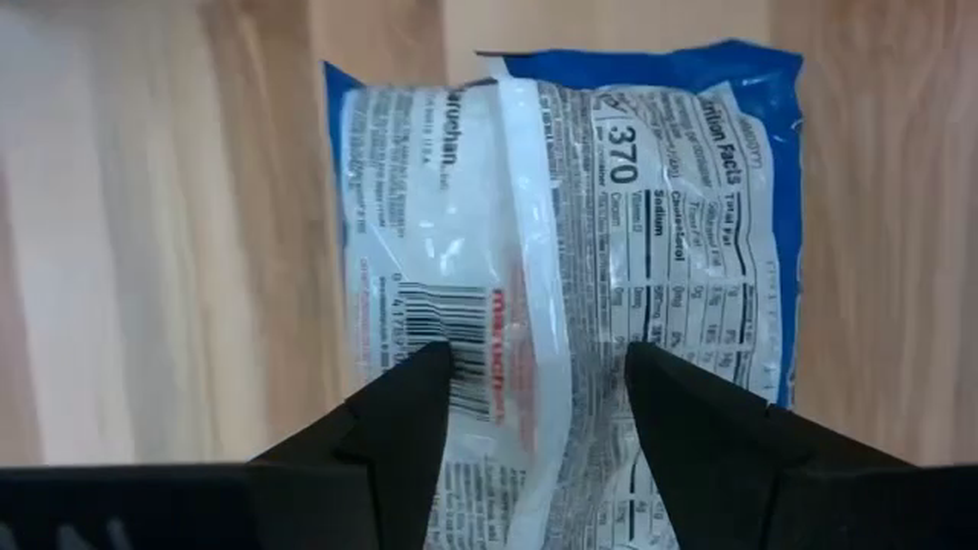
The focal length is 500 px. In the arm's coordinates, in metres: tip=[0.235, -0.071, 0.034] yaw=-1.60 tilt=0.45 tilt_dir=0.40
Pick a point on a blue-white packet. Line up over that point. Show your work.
Blue-white packet: pixel (566, 260)
Spot straight below the gripper: (539, 366)
Error right in the picture ≈ 0.007 m
Error up in the picture ≈ 0.023 m
Picture right, in the arm's axes = (cos(yaw), sin(yaw)) = (cos(-1.60), sin(-1.60)) = (-0.029, -1.000)
Picture up, in the arm's axes = (-sin(yaw), cos(yaw)) = (1.000, -0.029)
Move = error right × picture right + error up × picture up = 0.007 × (-0.029, -1.000) + 0.023 × (1.000, -0.029) = (0.023, -0.008) m
New position = tip + move = (0.235, -0.071) + (0.023, -0.008) = (0.258, -0.079) m
Length of the move = √(0.023² + (-0.008)²) = 0.024 m
Lined up already (within 0.02 m)? 0.024 ≥ 0.02, so no
